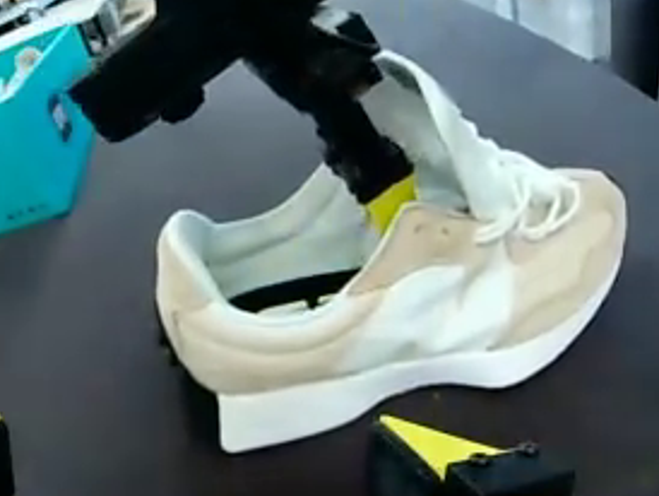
Input: Give me the direct distance from the shoe at pixel [417, 304] to the point at [133, 66].
A: 2.8 inches
B: 12.4 inches
C: 1.3 inches
D: 5.9 inches
Output: D
Input: Please report the distance between the lens and the point at [467, 393].
A: 4.7 inches
B: 10.6 inches
C: 3.2 inches
D: 7.1 inches
Output: B
Input: Between the point at [75, 181] and the shoe at pixel [417, 304], which is nearer the lens?
A: the point at [75, 181]
B: the shoe at pixel [417, 304]
Output: B
Input: From the camera's viewpoint, is the point at [592, 66] closer in than the point at [138, 99]?
A: Yes
B: No
Output: B
Input: Find the distance between the point at [335, 201] and the camera.
A: 22.1 inches
B: 10.6 inches
Output: B
Input: Next, the distance between the point at [467, 393] and the point at [592, 66].
A: 33.7 inches
B: 106.4 inches
C: 59.9 inches
D: 19.0 inches
Output: D
